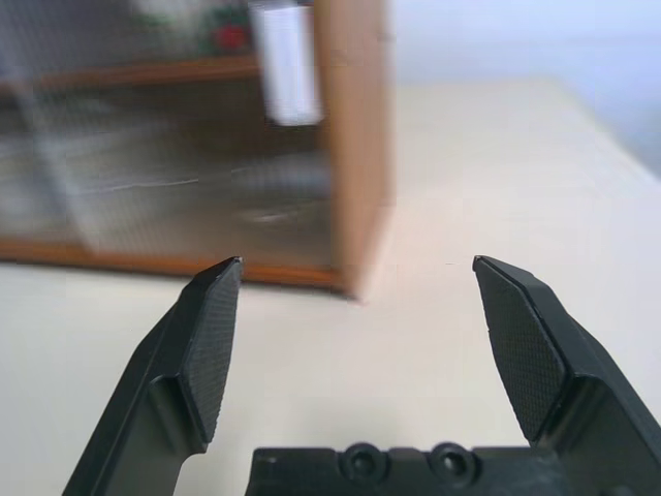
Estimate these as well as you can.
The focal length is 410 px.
pixel (201,432) depth from viewpoint (mm):
75
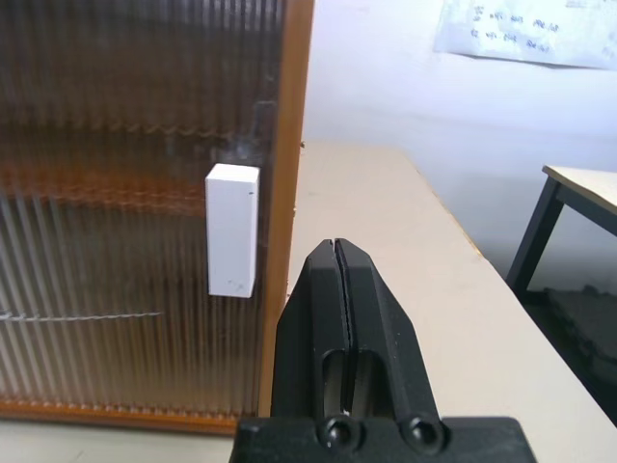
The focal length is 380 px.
pixel (94,125) depth from viewpoint (mm):
162
